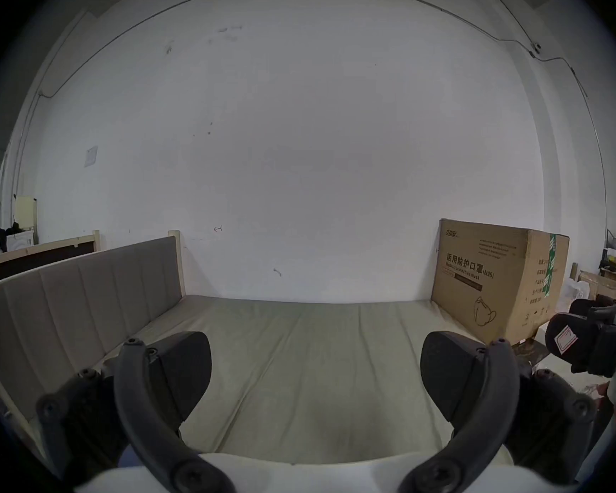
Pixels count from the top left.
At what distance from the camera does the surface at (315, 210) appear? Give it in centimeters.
approx. 100.4 cm
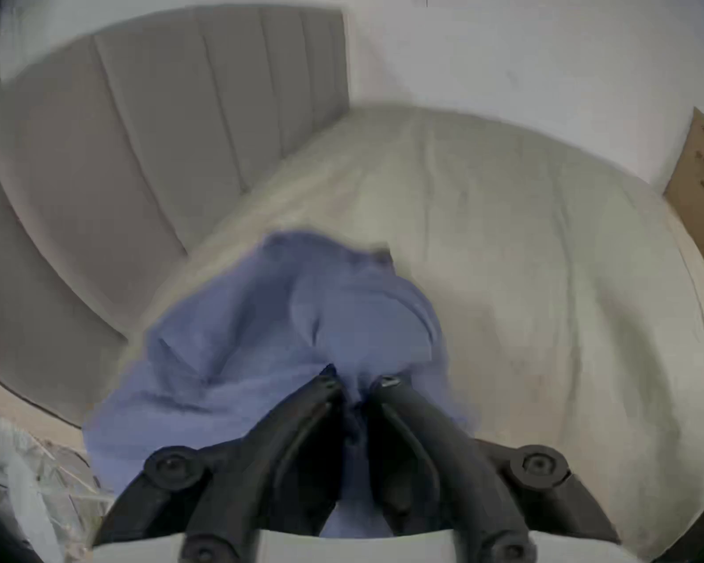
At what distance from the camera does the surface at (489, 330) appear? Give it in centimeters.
approx. 23.2 cm
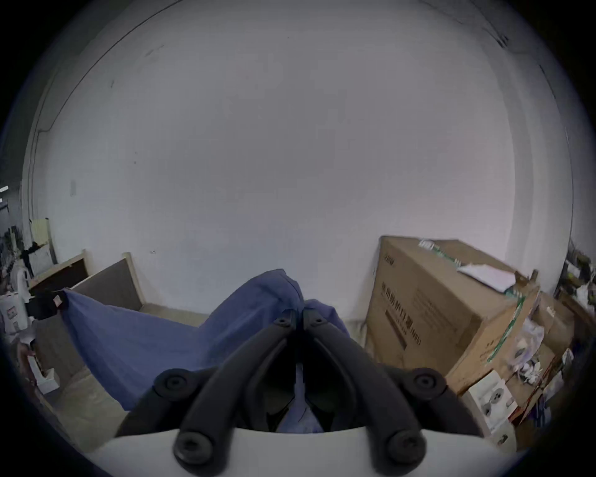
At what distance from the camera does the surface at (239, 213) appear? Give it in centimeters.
approx. 75.4 cm
